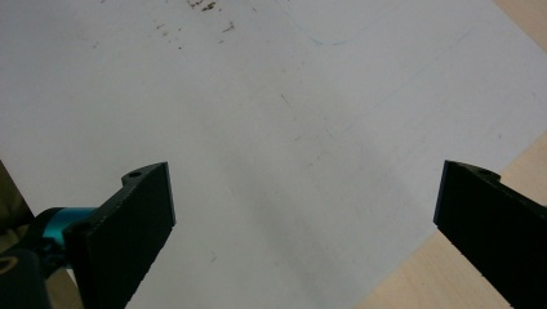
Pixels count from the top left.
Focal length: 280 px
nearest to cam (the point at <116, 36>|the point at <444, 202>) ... the point at <444, 202>
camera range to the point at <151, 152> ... 10.0 inches
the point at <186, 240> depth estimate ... 9.4 inches
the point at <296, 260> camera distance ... 9.4 inches
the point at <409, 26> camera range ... 11.8 inches
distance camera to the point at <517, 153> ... 10.7 inches
